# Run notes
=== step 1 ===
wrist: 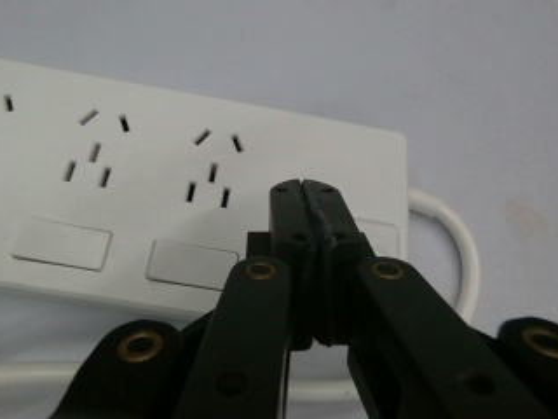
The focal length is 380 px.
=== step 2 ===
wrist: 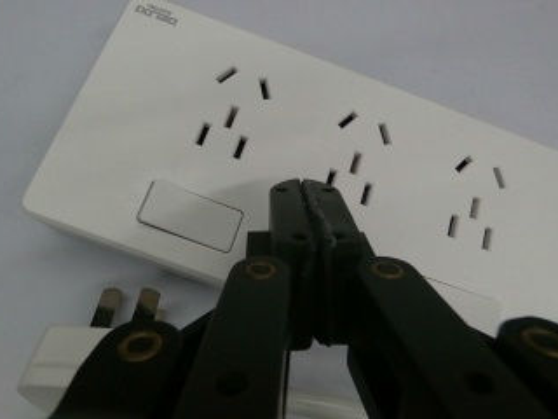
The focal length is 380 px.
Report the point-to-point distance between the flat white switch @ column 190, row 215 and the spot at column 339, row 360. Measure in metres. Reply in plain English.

The estimated distance from the spot at column 339, row 360 to the flat white switch @ column 190, row 215 is 0.073 m.

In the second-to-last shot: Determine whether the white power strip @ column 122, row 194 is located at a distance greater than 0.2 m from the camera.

no

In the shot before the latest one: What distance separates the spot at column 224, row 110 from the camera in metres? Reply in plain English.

The spot at column 224, row 110 lies at roughly 0.151 m from the camera.

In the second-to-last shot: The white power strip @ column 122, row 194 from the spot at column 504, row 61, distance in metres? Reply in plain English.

The actual distance between the white power strip @ column 122, row 194 and the spot at column 504, row 61 is close to 0.216 m.

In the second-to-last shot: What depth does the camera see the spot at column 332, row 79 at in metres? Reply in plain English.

Along the camera's viewing axis, the spot at column 332, row 79 is 0.194 m out.

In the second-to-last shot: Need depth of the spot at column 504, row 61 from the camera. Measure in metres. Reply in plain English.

The depth of the spot at column 504, row 61 is 0.215 m.

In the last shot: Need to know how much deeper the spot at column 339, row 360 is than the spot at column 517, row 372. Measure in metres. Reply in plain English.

The spot at column 339, row 360 is farther from the camera than the spot at column 517, row 372 by 0.076 m.

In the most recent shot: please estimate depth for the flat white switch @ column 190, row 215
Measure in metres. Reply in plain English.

From the lens, the flat white switch @ column 190, row 215 is about 0.114 m away.

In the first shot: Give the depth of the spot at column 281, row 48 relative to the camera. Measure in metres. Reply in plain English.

The spot at column 281, row 48 lies at roughly 0.198 m from the camera.

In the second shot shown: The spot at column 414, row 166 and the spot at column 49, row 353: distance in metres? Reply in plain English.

The spot at column 49, row 353 lies at a distance from the spot at column 414, row 166 of about 0.121 m.

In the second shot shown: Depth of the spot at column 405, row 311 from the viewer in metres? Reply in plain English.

The z-distance from the camera to the spot at column 405, row 311 is 0.063 m.

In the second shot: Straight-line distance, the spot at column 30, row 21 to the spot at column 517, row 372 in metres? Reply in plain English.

A string stretched from the spot at column 30, row 21 to the spot at column 517, row 372 would measure 0.192 m.

